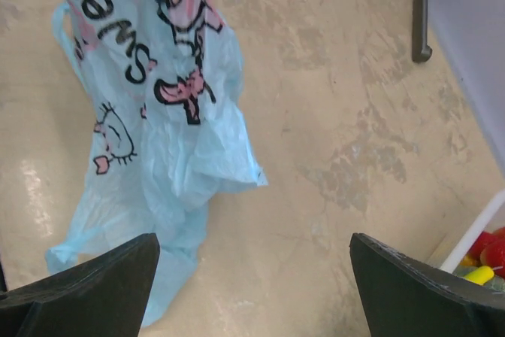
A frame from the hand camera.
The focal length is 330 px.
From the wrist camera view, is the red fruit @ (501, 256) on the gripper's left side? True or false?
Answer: False
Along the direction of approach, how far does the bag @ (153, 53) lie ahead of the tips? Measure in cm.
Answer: 17.8 cm or so.
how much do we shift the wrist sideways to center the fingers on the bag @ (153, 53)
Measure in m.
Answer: 0.083 m left or so.
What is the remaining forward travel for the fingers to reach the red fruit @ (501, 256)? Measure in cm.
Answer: Something like 10.3 cm.
